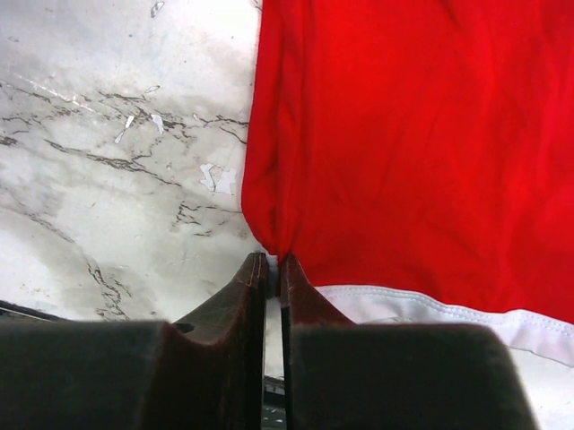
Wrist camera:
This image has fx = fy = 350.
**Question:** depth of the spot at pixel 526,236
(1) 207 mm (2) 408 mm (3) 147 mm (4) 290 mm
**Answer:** 3

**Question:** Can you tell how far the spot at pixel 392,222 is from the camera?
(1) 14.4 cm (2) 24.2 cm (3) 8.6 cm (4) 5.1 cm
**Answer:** 1

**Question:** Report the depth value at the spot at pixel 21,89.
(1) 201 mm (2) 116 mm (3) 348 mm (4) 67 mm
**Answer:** 2

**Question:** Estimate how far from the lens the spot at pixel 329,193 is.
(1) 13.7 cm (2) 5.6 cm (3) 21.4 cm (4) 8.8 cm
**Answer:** 1

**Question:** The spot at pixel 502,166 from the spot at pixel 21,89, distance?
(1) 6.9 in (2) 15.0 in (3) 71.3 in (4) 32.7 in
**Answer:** 1

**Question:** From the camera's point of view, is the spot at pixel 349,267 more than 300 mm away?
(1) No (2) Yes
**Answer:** 1

